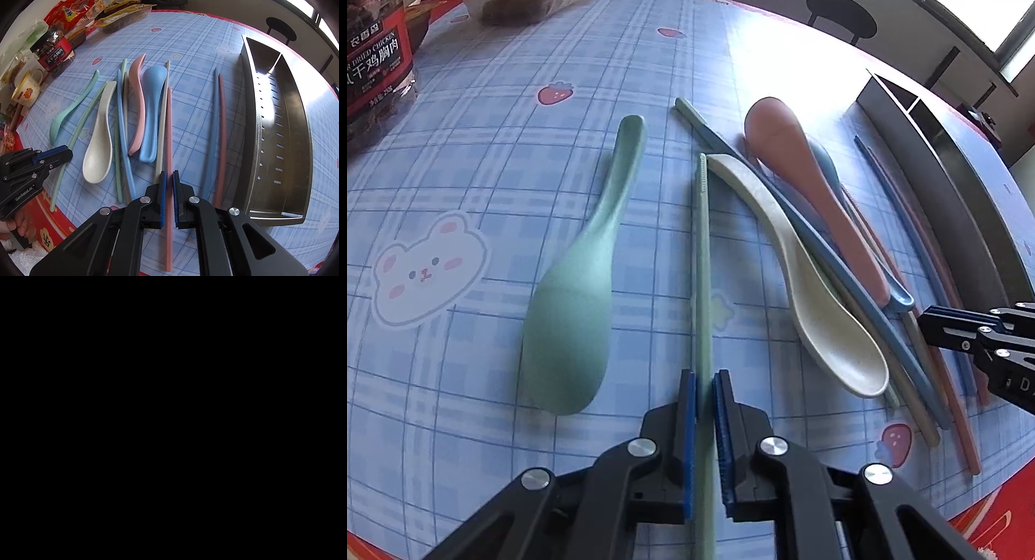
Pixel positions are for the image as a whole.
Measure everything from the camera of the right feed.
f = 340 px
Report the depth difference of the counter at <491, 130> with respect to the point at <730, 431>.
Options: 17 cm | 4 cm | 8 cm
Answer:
8 cm
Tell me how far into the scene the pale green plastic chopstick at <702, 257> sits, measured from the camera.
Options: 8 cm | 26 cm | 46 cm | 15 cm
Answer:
15 cm
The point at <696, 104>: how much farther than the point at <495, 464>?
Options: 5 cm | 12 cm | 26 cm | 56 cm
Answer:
12 cm
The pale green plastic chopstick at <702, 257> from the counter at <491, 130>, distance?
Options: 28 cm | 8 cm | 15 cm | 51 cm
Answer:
15 cm
